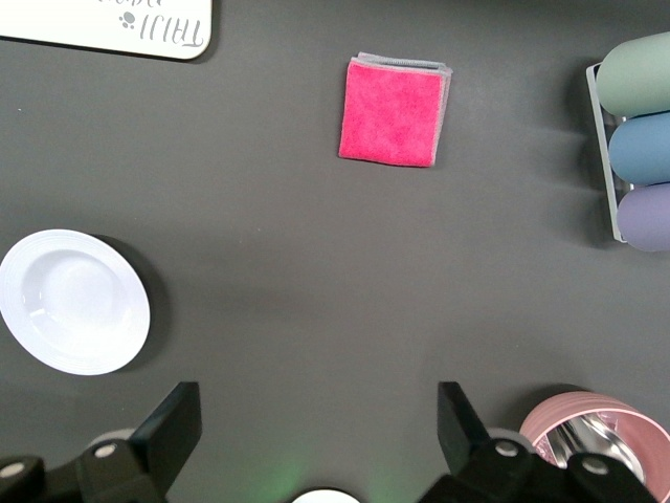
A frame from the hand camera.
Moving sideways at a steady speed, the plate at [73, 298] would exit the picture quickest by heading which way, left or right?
left

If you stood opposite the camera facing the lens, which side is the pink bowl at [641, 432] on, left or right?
left

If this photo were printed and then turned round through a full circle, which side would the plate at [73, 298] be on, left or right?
left

